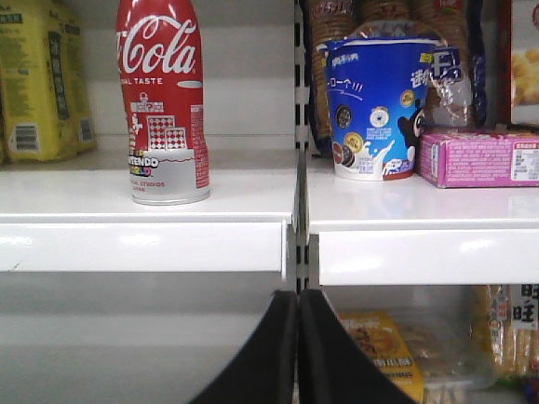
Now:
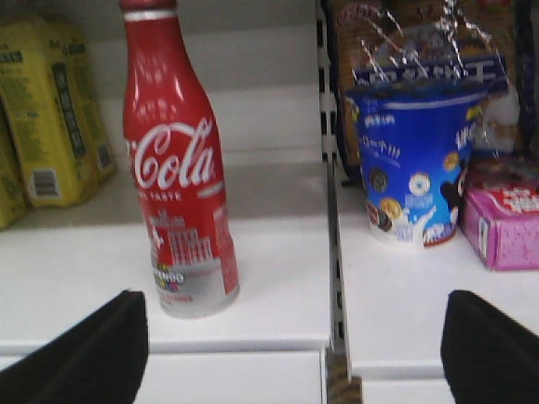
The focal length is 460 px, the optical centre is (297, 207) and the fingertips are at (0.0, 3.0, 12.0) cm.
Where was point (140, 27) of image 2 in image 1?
out of view
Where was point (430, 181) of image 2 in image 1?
[389, 115]
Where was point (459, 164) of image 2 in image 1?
[414, 103]
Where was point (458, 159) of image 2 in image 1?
[414, 98]
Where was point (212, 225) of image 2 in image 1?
[189, 117]
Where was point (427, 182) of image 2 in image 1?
[386, 116]
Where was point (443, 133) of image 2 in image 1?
[400, 69]
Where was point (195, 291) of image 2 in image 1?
[168, 178]
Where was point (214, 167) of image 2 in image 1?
[195, 63]
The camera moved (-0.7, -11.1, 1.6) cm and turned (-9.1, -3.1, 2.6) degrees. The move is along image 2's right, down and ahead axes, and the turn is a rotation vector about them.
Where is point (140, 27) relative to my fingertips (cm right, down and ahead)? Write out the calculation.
In image 1: out of view, so can't triangulate
Depth by eye ≈ 23.5 cm
Right of the camera = (x − centre x) × depth ÷ focal length = (140 − 297) × 23.5 ÷ 460 = -8.0 cm
Down from the camera = (y − centre y) × depth ÷ focal length = (27 − 207) × 23.5 ÷ 460 = -9.2 cm
From the fingertips = (right, down, depth) − fingertips = (-8.0, -9.2, 23.5) − (0.0, 3.0, 12.0) = (-8.0, -12.2, 11.5) cm
Between the fingers? no
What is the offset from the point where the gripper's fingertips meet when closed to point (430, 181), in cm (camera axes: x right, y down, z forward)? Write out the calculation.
In image 1: (389, 115)
Lens distortion: small
With the camera's turn undone = (389, 115) rotated by (9.1, 3.1, -2.6) degrees = (414, 29)
Shift in y = 29 − 181 = -152 px
Pixels from centre = 29 − 207 = -178 px
Depth = (focal length × move down − pixels from centre × move ahead) ÷ shift = (460 × (-11.1) − (-178) × 1.6) ÷ (-152) = (-5106 − (-284.8)) ÷ (-152) = -4821.2 ÷ (-152) = 31.7 cm
Right of the camera = (x − centre x) × depth ÷ focal length = (430 − 297) × 31.7 ÷ 460 = 9.2 cm
Down from the camera = (y − centre y) × depth ÷ focal length = (181 − 207) × 31.7 ÷ 460 = -1.8 cm
From the fingertips = (right, down, depth) − fingertips = (9.2, -1.8, 31.7) − (0.0, 3.0, 12.0) = (9.2, -4.8, 19.7) cm
Between the fingers? no
